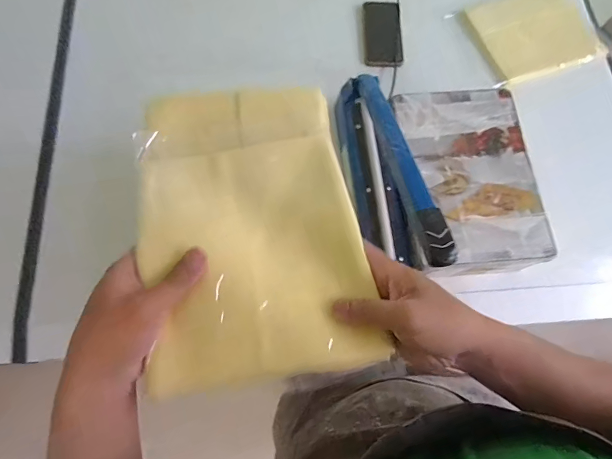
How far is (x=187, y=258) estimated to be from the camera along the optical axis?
0.972 feet

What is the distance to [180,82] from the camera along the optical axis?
83.0cm

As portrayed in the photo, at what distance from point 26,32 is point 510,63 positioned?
122.2 cm

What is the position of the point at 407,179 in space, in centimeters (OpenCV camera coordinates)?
(11.9, -5.9, 42.8)

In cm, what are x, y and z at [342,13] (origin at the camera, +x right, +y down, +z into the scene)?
(7.8, -46.7, 78.5)

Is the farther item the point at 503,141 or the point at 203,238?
the point at 503,141

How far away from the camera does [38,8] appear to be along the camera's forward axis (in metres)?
0.970

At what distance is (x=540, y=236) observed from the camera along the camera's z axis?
551 millimetres

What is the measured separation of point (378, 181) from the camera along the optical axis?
0.567m

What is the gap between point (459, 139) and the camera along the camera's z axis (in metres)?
0.594

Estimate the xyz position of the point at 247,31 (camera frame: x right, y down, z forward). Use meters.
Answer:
(-0.133, -0.454, 0.832)

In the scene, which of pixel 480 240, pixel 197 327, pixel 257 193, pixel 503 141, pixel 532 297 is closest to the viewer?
pixel 197 327

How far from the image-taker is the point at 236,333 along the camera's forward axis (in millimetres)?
293

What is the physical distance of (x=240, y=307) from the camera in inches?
11.69

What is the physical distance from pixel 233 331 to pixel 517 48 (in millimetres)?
905

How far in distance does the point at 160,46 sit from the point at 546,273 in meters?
1.039

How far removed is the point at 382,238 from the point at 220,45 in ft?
2.008

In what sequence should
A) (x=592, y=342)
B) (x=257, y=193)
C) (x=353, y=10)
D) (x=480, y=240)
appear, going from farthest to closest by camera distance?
(x=592, y=342) → (x=353, y=10) → (x=480, y=240) → (x=257, y=193)

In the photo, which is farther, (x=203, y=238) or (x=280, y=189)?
(x=280, y=189)

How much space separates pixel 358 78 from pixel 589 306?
675mm

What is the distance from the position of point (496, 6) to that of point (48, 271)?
105.2cm

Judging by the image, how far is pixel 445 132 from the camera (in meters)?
0.600

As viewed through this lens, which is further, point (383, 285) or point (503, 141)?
point (503, 141)
